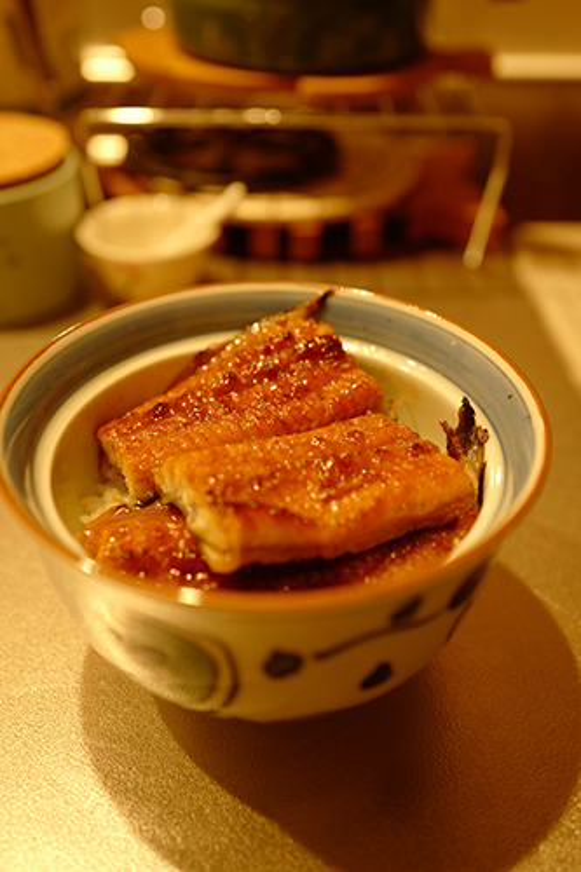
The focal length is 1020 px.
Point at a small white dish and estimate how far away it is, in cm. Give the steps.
Pixel: (143, 245)
Edge pixels: (81, 253), (220, 232)
Apparent size = sqrt((220 - 81)**2 + (253 - 232)**2) = 141 px
True size ~ 7.3 cm
Depth = focal length * true size / apparent size = 1020 * 7.3 / 141 = 52.8 cm
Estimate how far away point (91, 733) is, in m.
0.311
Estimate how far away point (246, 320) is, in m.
0.346
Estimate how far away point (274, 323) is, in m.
0.339
